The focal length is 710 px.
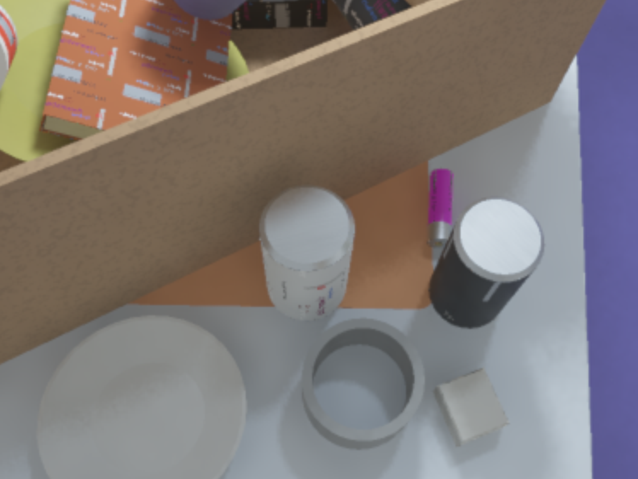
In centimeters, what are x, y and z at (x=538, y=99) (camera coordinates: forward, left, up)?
(66.2, -21.1, 13.5)

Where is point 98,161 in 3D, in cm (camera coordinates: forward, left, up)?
(41.1, 12.4, 4.4)

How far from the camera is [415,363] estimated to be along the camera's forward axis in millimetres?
528

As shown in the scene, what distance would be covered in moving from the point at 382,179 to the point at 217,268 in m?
0.17

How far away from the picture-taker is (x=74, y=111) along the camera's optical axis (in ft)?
1.70

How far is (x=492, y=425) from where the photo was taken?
53.3 cm

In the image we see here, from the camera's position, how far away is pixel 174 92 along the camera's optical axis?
1.838 ft

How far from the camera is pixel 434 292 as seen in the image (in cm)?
57.5

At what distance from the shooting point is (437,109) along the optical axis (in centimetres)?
57.2

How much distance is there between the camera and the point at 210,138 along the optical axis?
17.61 inches

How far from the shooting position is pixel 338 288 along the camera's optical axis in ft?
1.79
